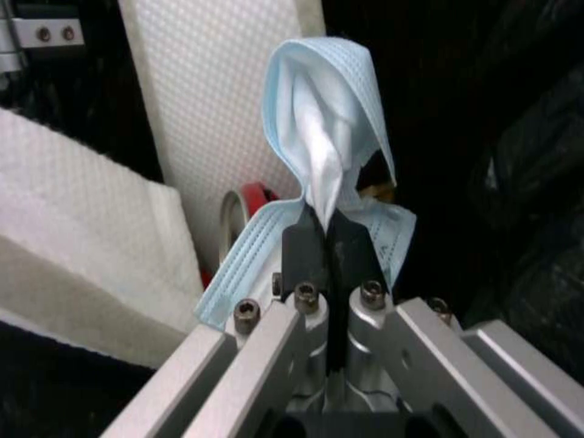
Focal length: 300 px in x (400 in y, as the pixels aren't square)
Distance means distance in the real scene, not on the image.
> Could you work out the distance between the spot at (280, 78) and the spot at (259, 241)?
Approx. 2.4 inches
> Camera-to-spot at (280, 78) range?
Approx. 5.5 inches
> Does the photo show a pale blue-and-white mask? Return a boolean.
True
